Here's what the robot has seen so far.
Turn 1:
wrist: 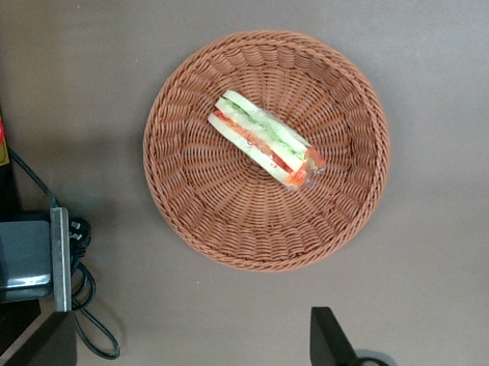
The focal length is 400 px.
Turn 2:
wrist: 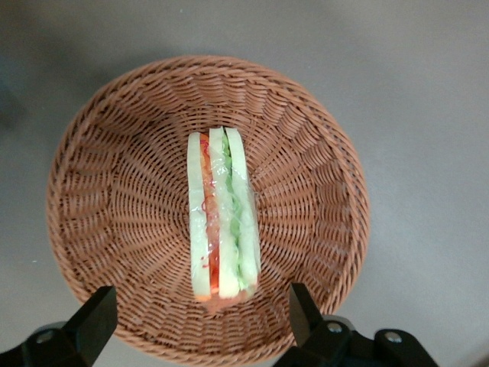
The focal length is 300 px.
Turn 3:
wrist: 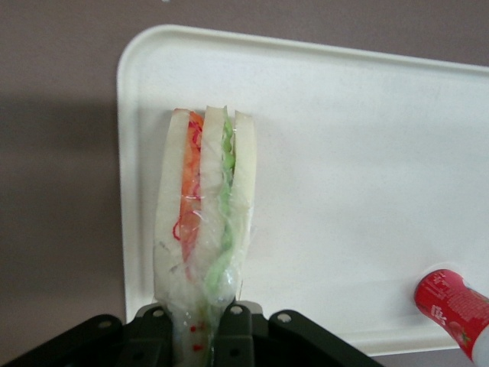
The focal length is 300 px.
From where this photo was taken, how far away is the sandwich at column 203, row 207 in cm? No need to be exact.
Roughly 13 cm
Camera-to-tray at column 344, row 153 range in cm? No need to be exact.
Roughly 23 cm
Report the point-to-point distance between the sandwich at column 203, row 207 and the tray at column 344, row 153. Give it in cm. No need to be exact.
Roughly 14 cm
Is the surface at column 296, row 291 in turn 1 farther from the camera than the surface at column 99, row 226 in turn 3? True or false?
True
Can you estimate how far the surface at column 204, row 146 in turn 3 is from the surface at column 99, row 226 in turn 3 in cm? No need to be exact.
Roughly 12 cm
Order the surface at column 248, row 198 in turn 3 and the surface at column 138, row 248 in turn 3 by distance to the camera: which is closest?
The surface at column 248, row 198 in turn 3
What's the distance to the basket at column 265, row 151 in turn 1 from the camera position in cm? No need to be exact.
Roughly 45 cm
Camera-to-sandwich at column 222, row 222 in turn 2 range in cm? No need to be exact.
Roughly 23 cm
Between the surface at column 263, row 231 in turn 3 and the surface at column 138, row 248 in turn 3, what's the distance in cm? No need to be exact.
Roughly 10 cm
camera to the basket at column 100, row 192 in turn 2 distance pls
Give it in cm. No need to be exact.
Roughly 29 cm
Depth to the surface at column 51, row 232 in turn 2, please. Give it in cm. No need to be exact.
Roughly 27 cm
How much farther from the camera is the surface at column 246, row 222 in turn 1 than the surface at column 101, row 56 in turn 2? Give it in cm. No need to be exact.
24 cm
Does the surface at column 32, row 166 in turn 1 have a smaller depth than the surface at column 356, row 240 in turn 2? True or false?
False
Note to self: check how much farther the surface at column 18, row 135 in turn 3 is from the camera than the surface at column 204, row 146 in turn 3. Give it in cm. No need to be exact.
Roughly 4 cm
